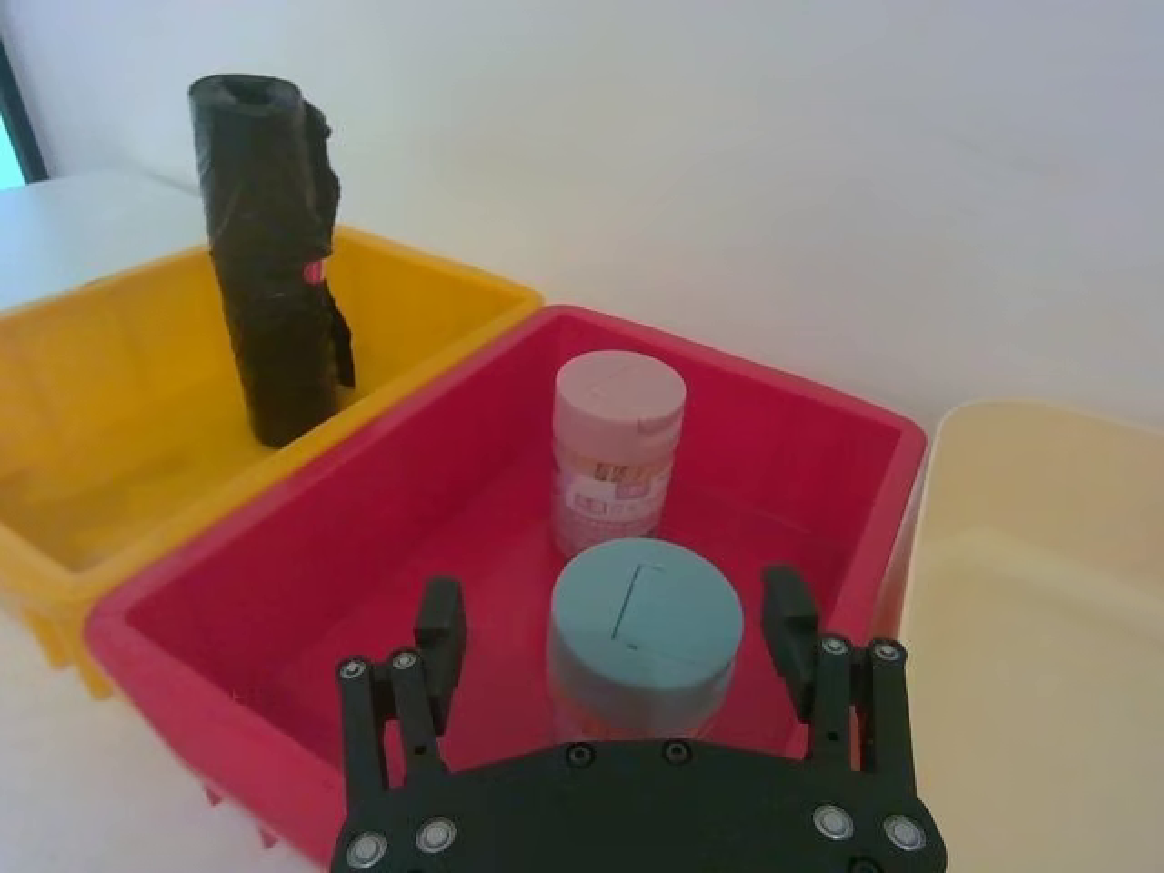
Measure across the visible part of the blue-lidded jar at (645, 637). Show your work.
Physical size: about 4.7 cm
Opposite edges: (550, 637), (741, 637)
Size in the image = 741 - 550 = 191 px
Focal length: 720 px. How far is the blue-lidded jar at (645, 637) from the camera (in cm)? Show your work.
Distance = focal length * physical size / size in the image = 720 * 4.7 / 191 = 17.7 cm
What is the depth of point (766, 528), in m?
0.328
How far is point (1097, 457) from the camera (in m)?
0.295
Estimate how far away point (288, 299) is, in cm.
30.3
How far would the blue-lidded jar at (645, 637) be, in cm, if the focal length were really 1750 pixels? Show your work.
Distance = focal length * physical size / size in the image = 1750 * 4.7 / 191 = 43.1 cm
